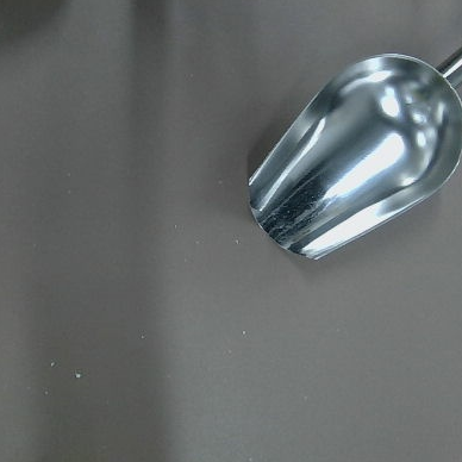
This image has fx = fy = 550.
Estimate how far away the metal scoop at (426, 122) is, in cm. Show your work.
True size ~ 8.5 cm
Edges: (385, 54), (454, 168)
Apparent size = sqrt((454 - 385)**2 + (168 - 54)**2) = 133 px
Depth = focal length * true size / apparent size = 550 * 8.5 / 133 = 35.2 cm
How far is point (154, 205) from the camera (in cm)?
38.5
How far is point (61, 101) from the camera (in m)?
0.387
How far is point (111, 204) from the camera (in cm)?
38.5
